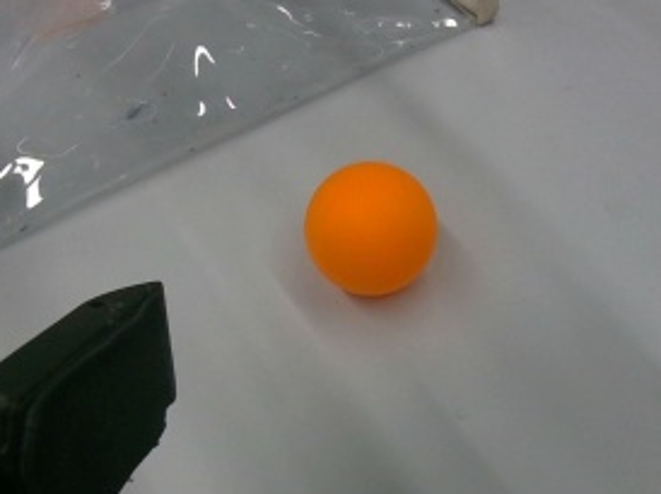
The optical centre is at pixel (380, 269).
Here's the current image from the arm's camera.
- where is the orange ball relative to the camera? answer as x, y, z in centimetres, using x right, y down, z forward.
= [-0.2, -1.4, 14.2]
